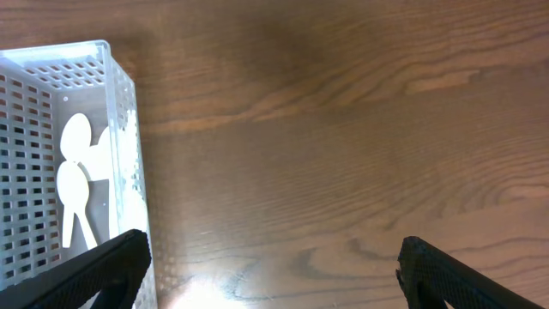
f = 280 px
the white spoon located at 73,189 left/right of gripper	left
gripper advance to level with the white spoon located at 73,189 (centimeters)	22
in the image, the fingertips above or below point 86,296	above
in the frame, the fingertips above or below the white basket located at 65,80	below
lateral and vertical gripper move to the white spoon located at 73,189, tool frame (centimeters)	25 to the left and 11 down
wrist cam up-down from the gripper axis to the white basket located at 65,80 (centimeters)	1 up
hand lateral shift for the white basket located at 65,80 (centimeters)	26 to the left
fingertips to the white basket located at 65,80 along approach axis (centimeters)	28
